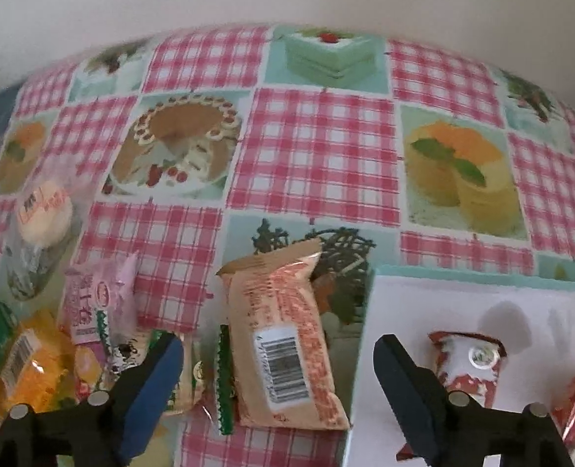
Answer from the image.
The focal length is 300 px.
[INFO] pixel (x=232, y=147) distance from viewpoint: 9 inches
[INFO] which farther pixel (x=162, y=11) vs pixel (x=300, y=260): Pixel (x=162, y=11)
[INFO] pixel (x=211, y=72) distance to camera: 10 inches
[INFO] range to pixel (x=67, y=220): 8 inches
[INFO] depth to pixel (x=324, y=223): 8 inches
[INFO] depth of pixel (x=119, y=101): 10 inches
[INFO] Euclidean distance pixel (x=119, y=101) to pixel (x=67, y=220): 6 inches
